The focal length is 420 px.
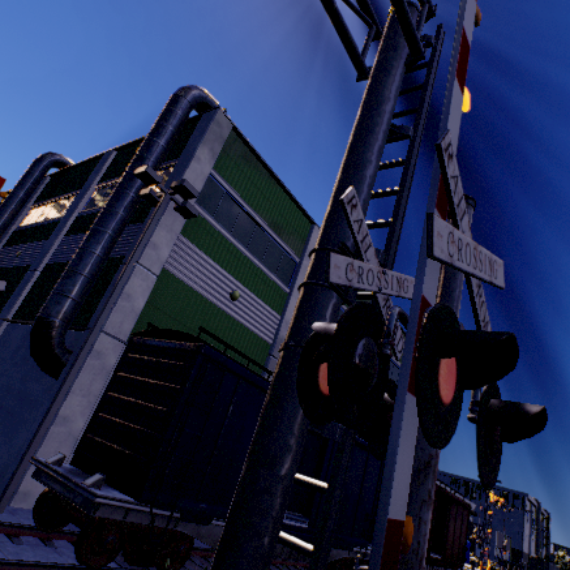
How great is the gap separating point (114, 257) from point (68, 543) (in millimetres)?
9138

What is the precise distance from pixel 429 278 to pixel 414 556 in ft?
5.31

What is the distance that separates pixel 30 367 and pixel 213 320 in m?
6.58

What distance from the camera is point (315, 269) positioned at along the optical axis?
13.6 ft

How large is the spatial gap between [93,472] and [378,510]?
9.32 meters

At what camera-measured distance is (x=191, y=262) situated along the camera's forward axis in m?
15.9

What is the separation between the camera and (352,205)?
140 inches

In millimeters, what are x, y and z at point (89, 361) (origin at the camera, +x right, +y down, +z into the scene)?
(-5875, 2284, 12594)

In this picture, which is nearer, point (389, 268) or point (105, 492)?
point (389, 268)

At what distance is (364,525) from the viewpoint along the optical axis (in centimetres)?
1579

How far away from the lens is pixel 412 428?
8.14 feet

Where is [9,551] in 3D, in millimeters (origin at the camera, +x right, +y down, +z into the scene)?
(-5226, 5038, 8070)

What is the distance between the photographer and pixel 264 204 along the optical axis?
63.3 feet

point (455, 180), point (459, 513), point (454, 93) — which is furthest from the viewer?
point (459, 513)

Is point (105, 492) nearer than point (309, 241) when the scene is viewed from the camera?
Yes

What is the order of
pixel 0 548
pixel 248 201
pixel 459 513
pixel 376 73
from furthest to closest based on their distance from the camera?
pixel 459 513 > pixel 248 201 > pixel 0 548 > pixel 376 73

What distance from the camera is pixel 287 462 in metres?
3.42

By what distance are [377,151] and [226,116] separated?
45.7 ft

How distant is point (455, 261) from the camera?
274 centimetres

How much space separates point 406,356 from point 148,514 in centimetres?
836

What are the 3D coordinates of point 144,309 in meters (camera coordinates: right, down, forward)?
(-4.82, 0.81, 14.31)

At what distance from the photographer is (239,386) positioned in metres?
10.6

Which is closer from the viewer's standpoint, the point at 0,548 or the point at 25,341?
the point at 0,548
